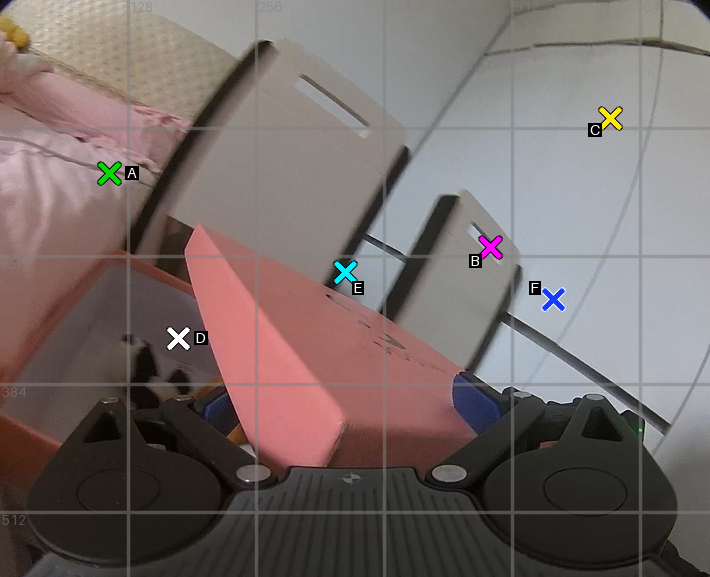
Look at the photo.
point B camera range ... 0.738m
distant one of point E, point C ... Point C
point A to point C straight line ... 1.315m
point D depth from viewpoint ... 0.418m
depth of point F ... 0.715m
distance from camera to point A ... 0.393m
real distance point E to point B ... 0.391m
